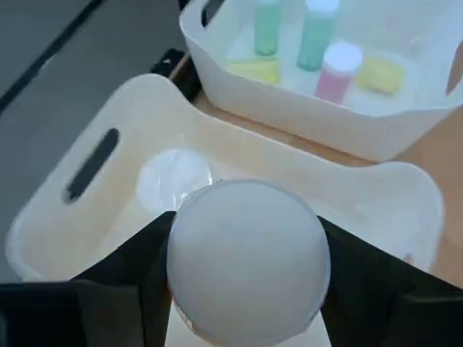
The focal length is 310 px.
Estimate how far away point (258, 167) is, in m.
0.23
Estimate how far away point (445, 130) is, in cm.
25.5
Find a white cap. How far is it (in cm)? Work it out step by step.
Pixel: (343, 58)
Opposite edges: (325, 54), (362, 63)
Span in the image = sqrt((362 - 325)**2 + (63 - 54)**2) = 38 px
Real span ~ 2.5 cm
Depth = focal length * real span / span in the image = 310 * 2.5 / 38 = 20.4 cm
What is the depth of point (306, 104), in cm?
22.2
